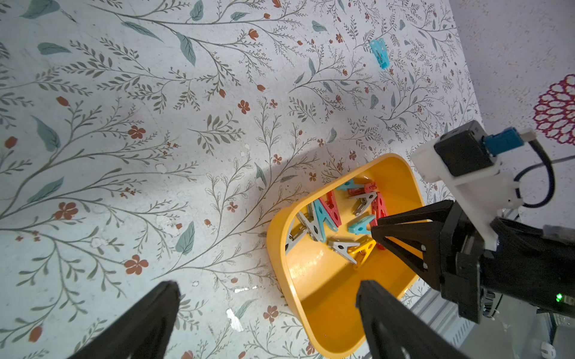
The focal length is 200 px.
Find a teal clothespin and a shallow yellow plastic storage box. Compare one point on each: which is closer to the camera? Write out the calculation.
Teal clothespin: pixel (376, 44), depth ≈ 39.7 cm
Shallow yellow plastic storage box: pixel (318, 278), depth ≈ 27.9 cm
Depths: 27.9 < 39.7
Answer: shallow yellow plastic storage box
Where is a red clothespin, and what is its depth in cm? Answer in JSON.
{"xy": [330, 206], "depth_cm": 29.8}
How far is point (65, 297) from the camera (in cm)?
17.7
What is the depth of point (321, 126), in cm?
31.8
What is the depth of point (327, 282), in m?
0.284
